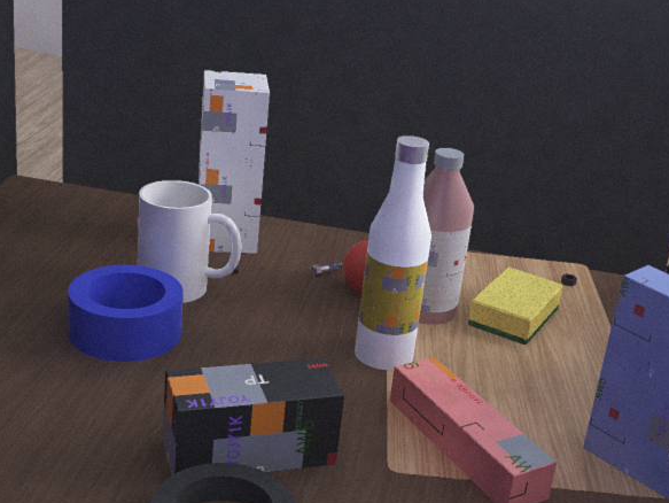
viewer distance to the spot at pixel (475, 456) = 91 cm
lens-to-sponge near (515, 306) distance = 116 cm
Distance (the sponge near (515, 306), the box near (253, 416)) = 39 cm
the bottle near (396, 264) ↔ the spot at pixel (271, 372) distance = 18 cm
